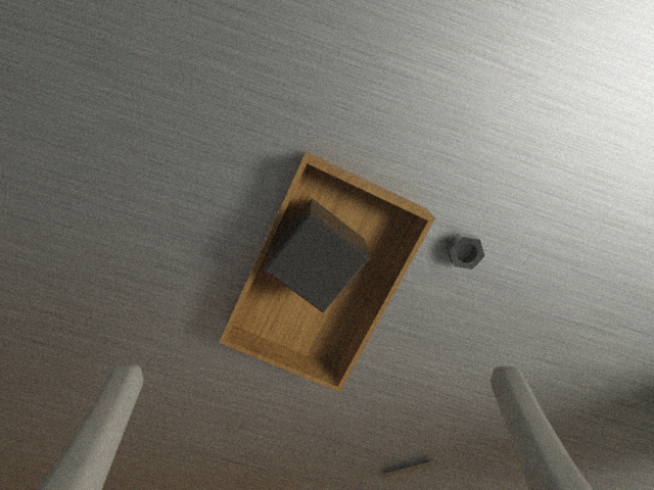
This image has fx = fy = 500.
Q1. If I'm looking through this camera, how far away is the tray located at column 359, row 307? Tell me briefly.
A1. 26.5 centimetres.

Q2. What's the distance to the spot at column 60, row 276 from the camera position? Tell me briefly.
A2. About 26.2 centimetres from the camera.

Q3. Tell me which of the nut located at column 471, row 257 and the block located at column 317, row 255 is more distant from the lens. Answer in a sentence.
A3. The nut is the farther one.

